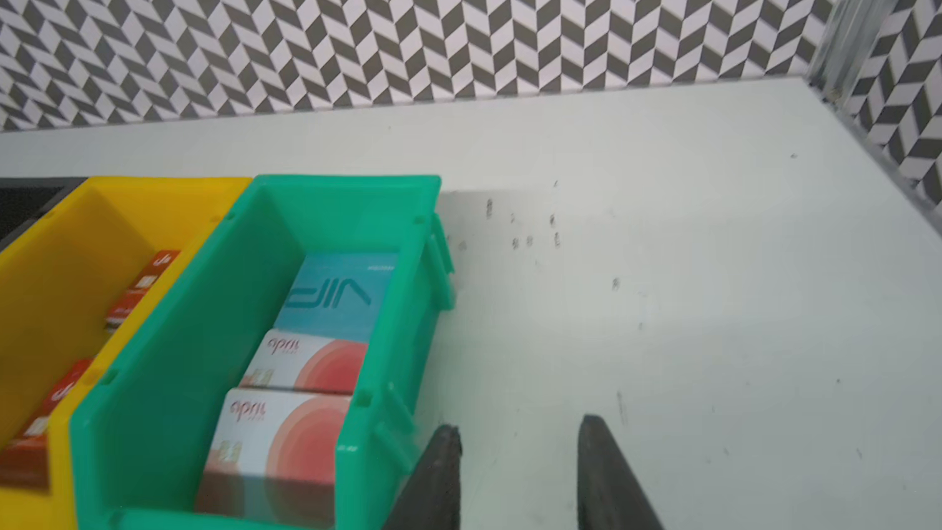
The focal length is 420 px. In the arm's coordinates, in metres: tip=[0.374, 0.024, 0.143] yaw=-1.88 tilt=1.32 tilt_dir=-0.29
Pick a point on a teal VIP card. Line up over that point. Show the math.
Teal VIP card: at (338, 295)
Spot straight below the gripper: below the image
Offset right in the image: about -0.102 m
Offset up in the image: about 0.123 m
Image right, in the arm's axes = (cos(yaw), sin(yaw)) = (cos(-1.88), sin(-1.88)) = (-0.304, -0.953)
Image up, in the arm's axes = (-sin(yaw), cos(yaw)) = (0.953, -0.304)
Move = offset right * image right + offset up * image up = -0.102 * (-0.304, -0.953) + 0.123 * (0.953, -0.304) = (0.148, 0.060) m
Target = tip + move = (0.374, 0.024) + (0.148, 0.060) = (0.522, 0.084) m
Length of the move = sqrt(0.148^2 + 0.060^2) = 0.160 m
Lined up before the move (within 0.02 m)? 0.160 >= 0.02, so no
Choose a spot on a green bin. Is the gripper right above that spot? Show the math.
Green bin: at (344, 186)
Spot straight below the gripper: below the image
Offset right in the image: about -0.089 m
Offset up in the image: about 0.152 m
Image right, in the arm's axes = (cos(yaw), sin(yaw)) = (cos(-1.88), sin(-1.88)) = (-0.304, -0.953)
Image up, in the arm's axes = (-sin(yaw), cos(yaw)) = (0.953, -0.304)
Move = offset right * image right + offset up * image up = -0.089 * (-0.304, -0.953) + 0.152 * (0.953, -0.304) = (0.172, 0.039) m
Target = tip + move = (0.374, 0.024) + (0.172, 0.039) = (0.546, 0.063) m
Length of the move = sqrt(0.172^2 + 0.039^2) = 0.176 m
Lined up (within 0.02 m)? 0.176 >= 0.02, so no
